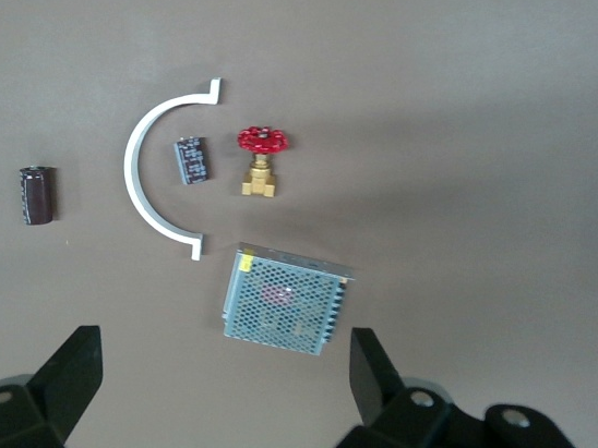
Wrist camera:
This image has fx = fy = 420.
Query: If the red valve started tipping sideways toward the dark electrolytic capacitor, which side of the red valve, right or left as the camera sees it, would need a brace? Return JSON.
Result: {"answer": "left"}
Query: If the picture were rotated 90 degrees to the left, would the red valve sit below or above the dark electrolytic capacitor? Return JSON.
Result: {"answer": "above"}
